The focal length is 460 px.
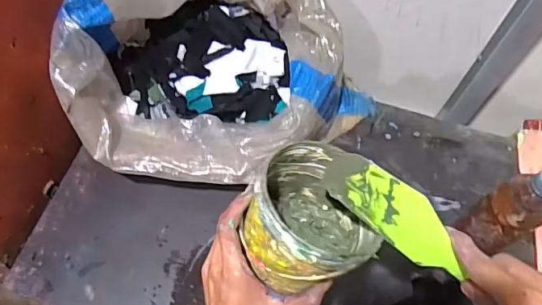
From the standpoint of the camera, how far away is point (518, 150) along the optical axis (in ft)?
2.694

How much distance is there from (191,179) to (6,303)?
45.06 inches

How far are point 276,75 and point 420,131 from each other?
0.276m

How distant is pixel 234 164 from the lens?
27.04 inches

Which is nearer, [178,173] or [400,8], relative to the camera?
[178,173]

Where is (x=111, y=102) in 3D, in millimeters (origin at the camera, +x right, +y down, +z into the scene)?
(-274, -87, 766)

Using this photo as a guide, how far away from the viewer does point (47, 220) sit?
0.733m

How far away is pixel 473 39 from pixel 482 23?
3.8 centimetres

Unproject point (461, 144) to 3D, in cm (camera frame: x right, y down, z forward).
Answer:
(33.3, -1.5, 82.9)

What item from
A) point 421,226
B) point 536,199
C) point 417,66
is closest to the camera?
point 421,226

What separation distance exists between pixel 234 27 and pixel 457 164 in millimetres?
460

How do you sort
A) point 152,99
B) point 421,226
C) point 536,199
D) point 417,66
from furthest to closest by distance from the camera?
point 417,66 → point 152,99 → point 536,199 → point 421,226

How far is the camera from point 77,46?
60.2 centimetres

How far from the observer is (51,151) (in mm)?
772

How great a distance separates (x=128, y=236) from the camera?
0.722 meters

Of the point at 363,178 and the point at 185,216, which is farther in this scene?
the point at 185,216

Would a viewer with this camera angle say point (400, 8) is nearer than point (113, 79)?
No

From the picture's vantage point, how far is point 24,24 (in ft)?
2.065

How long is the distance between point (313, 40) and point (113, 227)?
434mm

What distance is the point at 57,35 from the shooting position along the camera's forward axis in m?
0.587

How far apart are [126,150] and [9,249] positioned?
10.93 inches

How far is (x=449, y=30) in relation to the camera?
31.99 inches

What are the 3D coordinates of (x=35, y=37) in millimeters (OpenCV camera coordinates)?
(-351, -171, 656)
